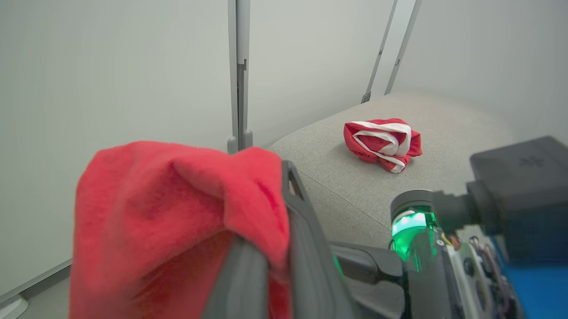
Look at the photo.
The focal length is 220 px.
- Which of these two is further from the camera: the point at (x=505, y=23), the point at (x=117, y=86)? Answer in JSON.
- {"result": "point at (x=505, y=23)"}
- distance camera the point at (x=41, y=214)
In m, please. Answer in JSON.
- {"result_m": 0.448}
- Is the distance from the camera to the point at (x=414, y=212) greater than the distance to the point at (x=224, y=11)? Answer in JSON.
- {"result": false}
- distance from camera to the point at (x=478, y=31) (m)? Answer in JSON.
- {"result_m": 0.994}
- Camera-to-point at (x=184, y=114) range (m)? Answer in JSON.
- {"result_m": 0.610}
